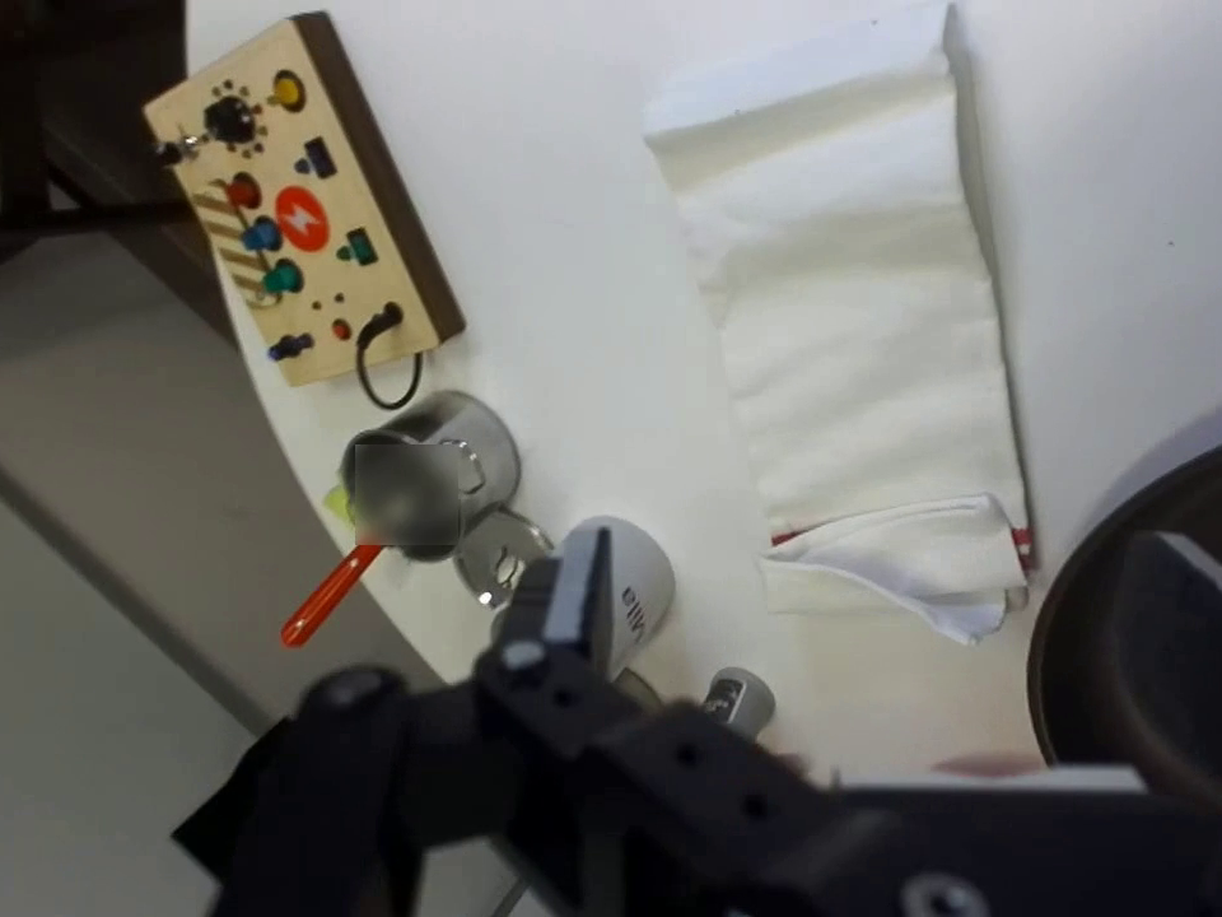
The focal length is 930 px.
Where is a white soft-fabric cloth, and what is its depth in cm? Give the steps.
Position in the image: (802, 138)
Edge pixels: (723, 357), (997, 316)
Span in the image = √((997 - 723)² + (357 - 316)²) = 277 px
True span ≈ 14.1 cm
Depth = focal length × true span / span in the image = 930 × 14.1 / 277 = 47.3 cm
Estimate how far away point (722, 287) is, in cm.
48.8
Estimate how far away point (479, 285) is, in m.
0.57
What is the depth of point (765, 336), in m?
0.49
